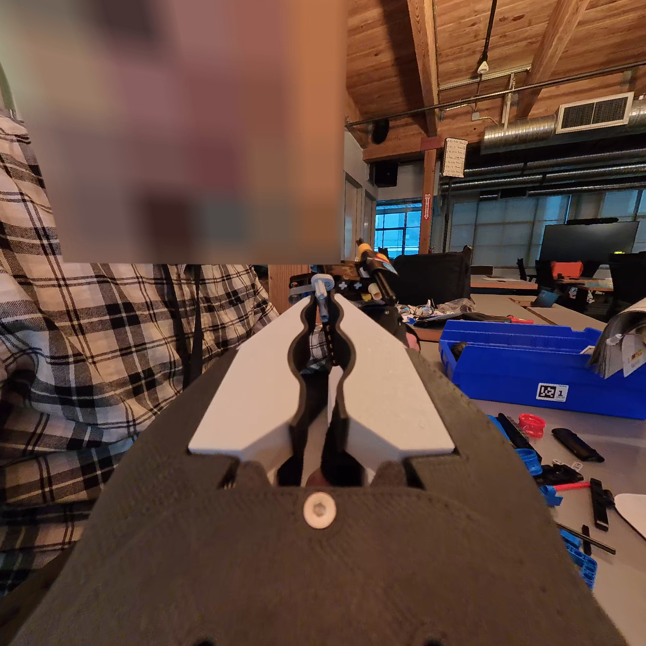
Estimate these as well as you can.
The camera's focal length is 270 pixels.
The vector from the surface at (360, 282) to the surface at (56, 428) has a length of 31.6 cm.
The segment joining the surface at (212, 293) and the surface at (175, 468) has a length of 39.9 cm.
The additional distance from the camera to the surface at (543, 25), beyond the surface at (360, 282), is 275.1 cm.
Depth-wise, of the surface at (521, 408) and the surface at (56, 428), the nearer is the surface at (56, 428).
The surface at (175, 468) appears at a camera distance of 5.9 cm.
